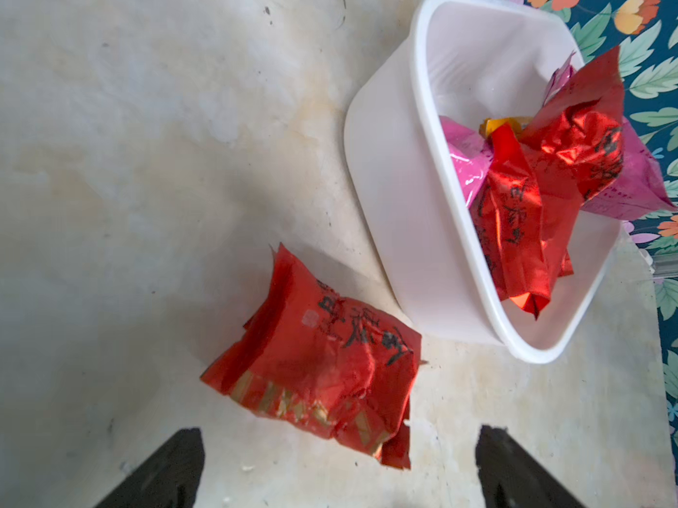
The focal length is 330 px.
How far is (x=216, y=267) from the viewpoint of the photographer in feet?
0.433

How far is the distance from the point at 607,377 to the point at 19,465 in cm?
50.6

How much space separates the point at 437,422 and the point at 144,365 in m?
0.159

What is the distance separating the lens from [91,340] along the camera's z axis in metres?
0.106

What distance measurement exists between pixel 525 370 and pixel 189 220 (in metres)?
0.272

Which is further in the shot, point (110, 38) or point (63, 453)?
point (110, 38)

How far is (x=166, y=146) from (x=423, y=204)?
104 mm

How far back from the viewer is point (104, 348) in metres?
0.107

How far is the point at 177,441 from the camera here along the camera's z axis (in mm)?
84

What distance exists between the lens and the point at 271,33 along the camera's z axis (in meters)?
0.167

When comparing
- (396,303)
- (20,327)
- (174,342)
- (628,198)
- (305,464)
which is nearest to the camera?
(20,327)

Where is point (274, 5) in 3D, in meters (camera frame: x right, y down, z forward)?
(-0.033, -0.120, 0.171)

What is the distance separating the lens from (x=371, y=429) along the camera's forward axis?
11.5 cm

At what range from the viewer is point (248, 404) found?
0.105 metres

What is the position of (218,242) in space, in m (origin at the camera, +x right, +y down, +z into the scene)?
(-0.049, -0.004, 0.134)

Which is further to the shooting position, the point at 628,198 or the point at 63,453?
the point at 628,198

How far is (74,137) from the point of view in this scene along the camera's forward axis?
0.113 metres

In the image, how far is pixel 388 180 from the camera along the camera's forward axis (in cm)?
14.9

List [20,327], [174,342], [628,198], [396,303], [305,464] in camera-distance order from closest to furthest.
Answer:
[20,327]
[174,342]
[305,464]
[396,303]
[628,198]

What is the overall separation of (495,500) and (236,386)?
0.080 m

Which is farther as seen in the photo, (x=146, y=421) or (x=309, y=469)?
(x=309, y=469)

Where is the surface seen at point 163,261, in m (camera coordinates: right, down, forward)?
(-0.064, 0.003, 0.122)

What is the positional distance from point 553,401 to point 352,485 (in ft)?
0.754
